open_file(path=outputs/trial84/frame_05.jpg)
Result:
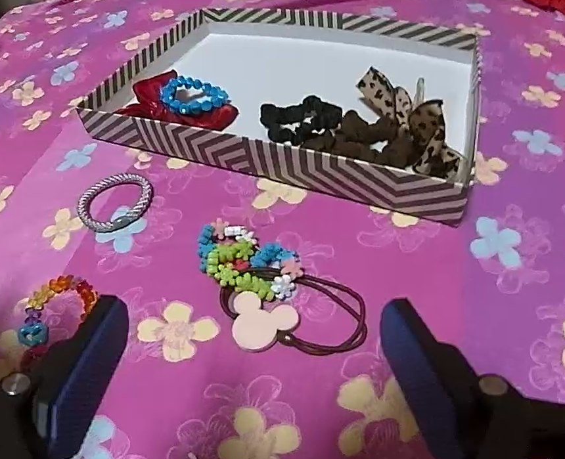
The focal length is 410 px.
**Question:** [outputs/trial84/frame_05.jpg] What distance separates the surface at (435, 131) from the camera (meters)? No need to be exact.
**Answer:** 0.23

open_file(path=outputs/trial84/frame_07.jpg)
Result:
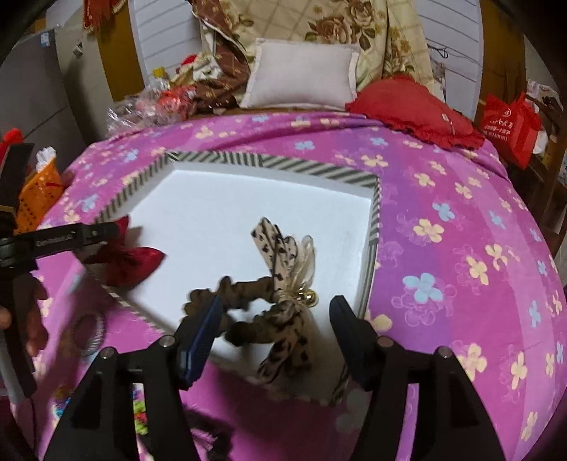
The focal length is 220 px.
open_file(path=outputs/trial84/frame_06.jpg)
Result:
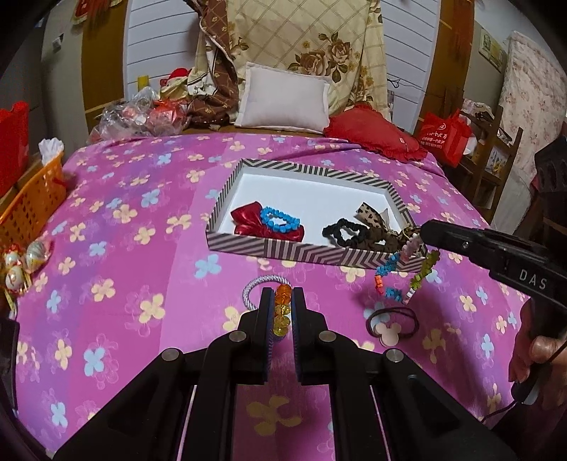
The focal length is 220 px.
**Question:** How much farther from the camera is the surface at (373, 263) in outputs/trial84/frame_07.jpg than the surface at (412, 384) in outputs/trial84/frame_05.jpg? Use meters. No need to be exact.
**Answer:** 0.06

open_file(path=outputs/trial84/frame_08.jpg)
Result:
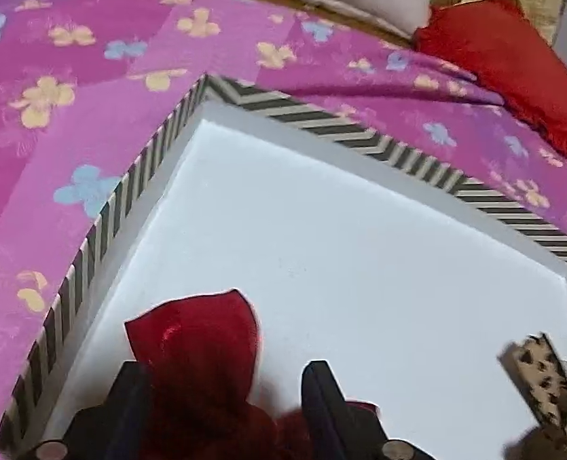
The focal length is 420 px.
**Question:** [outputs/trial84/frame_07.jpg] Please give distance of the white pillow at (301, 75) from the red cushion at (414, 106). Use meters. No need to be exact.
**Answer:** 0.41

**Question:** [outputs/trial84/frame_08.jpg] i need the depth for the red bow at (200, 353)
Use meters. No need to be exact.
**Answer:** 0.13

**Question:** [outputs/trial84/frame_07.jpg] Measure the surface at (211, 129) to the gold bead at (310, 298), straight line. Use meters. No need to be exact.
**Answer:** 0.45

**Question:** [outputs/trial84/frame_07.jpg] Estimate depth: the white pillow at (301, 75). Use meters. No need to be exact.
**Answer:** 0.58

